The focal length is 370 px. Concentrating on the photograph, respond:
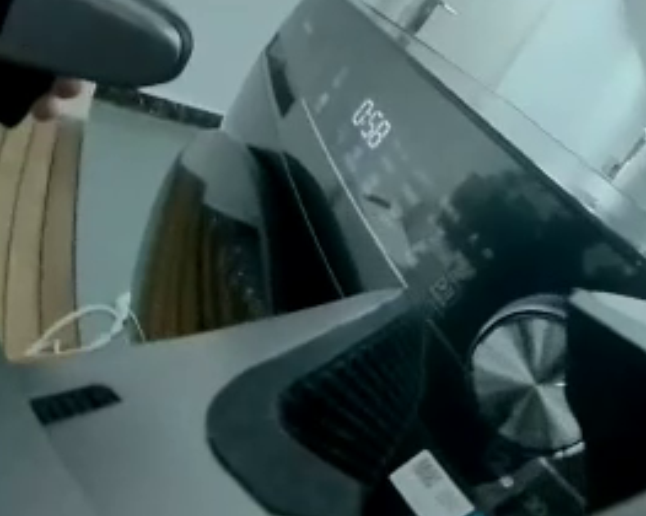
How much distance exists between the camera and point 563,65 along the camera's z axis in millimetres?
2080

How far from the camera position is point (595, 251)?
12.6cm

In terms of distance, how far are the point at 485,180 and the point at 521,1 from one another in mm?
2170

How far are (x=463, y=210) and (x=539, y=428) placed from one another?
0.103m

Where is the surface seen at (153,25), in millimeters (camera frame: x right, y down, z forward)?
(-58, -64, 105)

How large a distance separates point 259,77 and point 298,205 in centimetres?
23.0

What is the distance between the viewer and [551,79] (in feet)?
7.076

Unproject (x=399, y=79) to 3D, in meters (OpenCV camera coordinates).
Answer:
(0.044, -0.114, 0.223)

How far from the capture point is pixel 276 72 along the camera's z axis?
38.8 cm

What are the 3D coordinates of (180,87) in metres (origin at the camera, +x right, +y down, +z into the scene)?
(-0.597, -0.612, 1.438)

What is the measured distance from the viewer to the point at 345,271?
0.785 feet

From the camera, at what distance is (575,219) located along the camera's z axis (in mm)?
132

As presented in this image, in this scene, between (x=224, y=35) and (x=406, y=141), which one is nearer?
(x=406, y=141)

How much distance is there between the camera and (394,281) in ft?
0.682

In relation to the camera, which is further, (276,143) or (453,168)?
(276,143)

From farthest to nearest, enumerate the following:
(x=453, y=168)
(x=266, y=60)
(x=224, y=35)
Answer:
(x=224, y=35) → (x=266, y=60) → (x=453, y=168)

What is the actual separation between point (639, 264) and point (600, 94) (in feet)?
12.446

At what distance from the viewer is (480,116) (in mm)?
172

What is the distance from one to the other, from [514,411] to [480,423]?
2.8cm

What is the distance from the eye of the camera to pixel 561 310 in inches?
4.99

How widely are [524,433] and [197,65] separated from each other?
158.0cm

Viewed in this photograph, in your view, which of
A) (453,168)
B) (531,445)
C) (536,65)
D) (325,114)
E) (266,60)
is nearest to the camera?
(531,445)

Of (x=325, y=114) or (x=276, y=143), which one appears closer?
(x=325, y=114)
